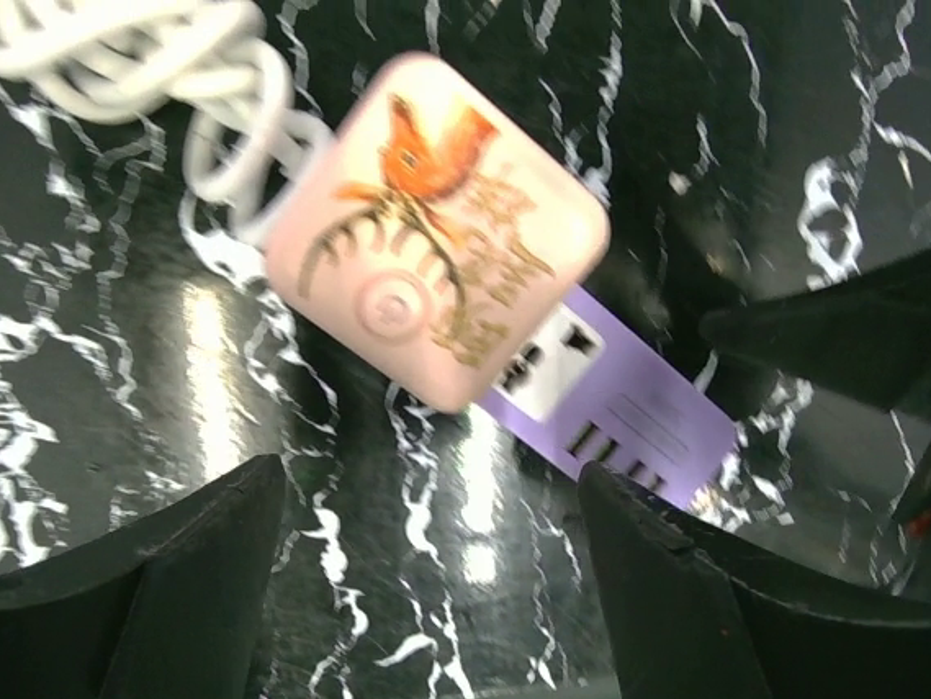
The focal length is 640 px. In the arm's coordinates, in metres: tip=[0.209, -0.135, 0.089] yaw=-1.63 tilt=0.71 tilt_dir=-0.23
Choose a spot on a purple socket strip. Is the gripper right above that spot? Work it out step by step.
Purple socket strip: at (586, 393)
Where the gripper would land: (401, 415)
Gap right in the picture ~ 0.056 m
Gap up in the picture ~ 0.012 m
Picture right, in the arm's axes = (cos(yaw), sin(yaw)) = (cos(-1.63), sin(-1.63)) = (-0.059, -0.998)
Picture up, in the arm's axes = (-sin(yaw), cos(yaw)) = (0.998, -0.059)
Move = gap right * picture right + gap up * picture up = 0.056 * (-0.059, -0.998) + 0.012 * (0.998, -0.059) = (0.009, -0.057) m
Target = tip + move = (0.209, -0.135) + (0.009, -0.057) = (0.218, -0.192) m
Length of the move = sqrt(0.009**2 + (-0.057)**2) = 0.058 m
Lined up (within 0.02 m)? 0.058 >= 0.02, so no
